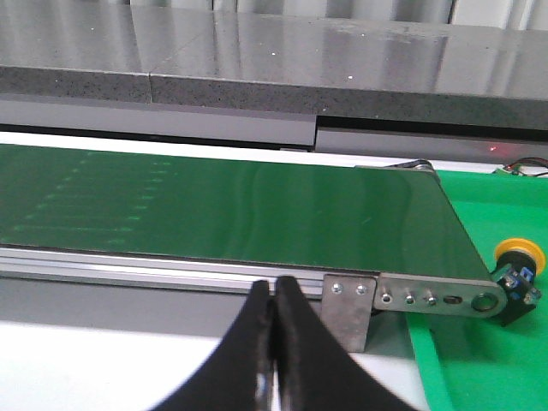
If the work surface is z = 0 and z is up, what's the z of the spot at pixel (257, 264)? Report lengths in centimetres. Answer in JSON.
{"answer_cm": 7.0}
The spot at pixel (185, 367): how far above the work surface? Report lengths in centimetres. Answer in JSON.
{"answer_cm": 0.0}
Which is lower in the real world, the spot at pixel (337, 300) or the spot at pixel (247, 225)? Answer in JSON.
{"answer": "spot at pixel (337, 300)"}
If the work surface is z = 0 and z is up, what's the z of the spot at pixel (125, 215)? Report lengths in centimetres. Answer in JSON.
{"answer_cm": 7.1}
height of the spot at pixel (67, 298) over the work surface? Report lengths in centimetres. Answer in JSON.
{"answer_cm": 0.0}
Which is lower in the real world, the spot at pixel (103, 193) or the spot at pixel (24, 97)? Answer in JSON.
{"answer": "spot at pixel (24, 97)"}
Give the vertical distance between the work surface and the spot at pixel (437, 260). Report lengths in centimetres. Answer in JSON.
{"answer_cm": 7.1}
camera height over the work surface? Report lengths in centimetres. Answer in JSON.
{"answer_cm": 25.2}
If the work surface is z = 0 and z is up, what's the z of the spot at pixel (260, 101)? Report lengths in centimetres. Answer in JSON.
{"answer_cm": 6.9}
